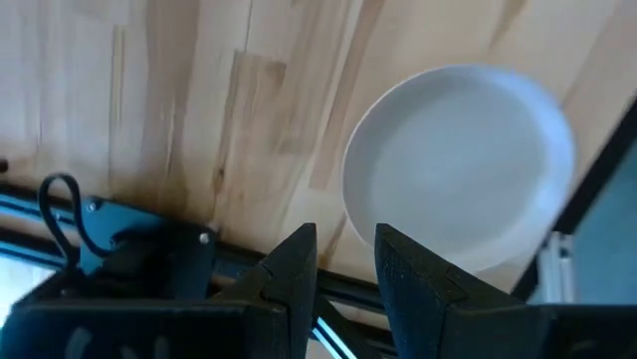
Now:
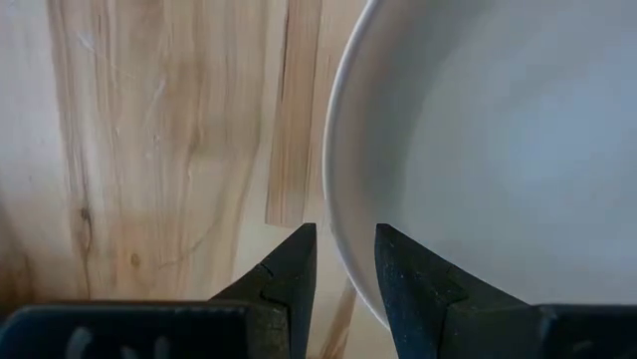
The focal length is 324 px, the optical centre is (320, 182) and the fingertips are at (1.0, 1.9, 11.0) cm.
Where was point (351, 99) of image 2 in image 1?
[358, 139]
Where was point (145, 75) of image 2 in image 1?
[267, 112]
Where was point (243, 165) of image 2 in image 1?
[303, 159]
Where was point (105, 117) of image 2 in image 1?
[243, 127]
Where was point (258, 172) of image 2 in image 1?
[309, 163]
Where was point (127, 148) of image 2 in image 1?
[251, 143]
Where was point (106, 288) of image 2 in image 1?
[223, 208]
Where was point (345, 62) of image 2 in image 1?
[364, 119]
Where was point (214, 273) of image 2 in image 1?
[278, 210]
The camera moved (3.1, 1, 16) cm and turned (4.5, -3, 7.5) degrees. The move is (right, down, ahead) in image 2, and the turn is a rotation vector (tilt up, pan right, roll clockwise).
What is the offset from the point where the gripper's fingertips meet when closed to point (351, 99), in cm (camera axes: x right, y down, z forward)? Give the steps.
Same point in image 1: (358, 139)
Lens distortion: small
Corrected for the turn = (358, 139) rotated by (-4.5, 3, -7.5) degrees = (371, 159)
Parallax in y = 159 − 99 = 60 px
Pixels from centre = 159 − 182 = -23 px
Depth = (focal length × move down − pixels from centre × move ahead) / parallax = (324 × 1 − (-23) × 16) / 60 = (324 − (-368)) / 60 = 692 / 60 = 11.5 cm
Right of the camera = (x − centre x) × depth / focal length = (351 − 320) × 11.5 / 324 = 1.1 cm
Down from the camera = (y − centre y) × depth / focal length = (99 − 182) × 11.5 / 324 = -2.9 cm
Offset = (right, down, depth) − fingertips = (1.1, -2.9, 11.5) − (1.0, 1.9, 11.0) = (0.1, -4.8, 0.5) cm
Is that point where the fingertips would close? no
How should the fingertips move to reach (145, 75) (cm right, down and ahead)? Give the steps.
Same point in image 1: (267, 112)
Lens distortion: small
Corrected for the turn = (267, 112) rotated by (-4.5, 3, -7.5) degrees = (278, 145)
Parallax in x = 278 − 145 = 133 px
Pixels from centre = 278 − 320 = -42 px
Depth = (focal length × move right − pixels from centre × move ahead) / parallax = (324 × 3.1 − (-42) × 16) / 133 = (1004.4 − (-672)) / 133 = 1676.4 / 133 = 12.6 cm
Right of the camera = (x − centre x) × depth / focal length = (145 − 320) × 12.6 / 324 = -6.8 cm
Down from the camera = (y − centre y) × depth / focal length = (75 − 182) × 12.6 / 324 = -4.2 cm
Offset = (right, down, depth) − fingertips = (-6.8, -4.2, 12.6) − (1.0, 1.9, 11.0) = (-7.8, -6.1, 1.6) cm
Is that point where the fingertips would close? no
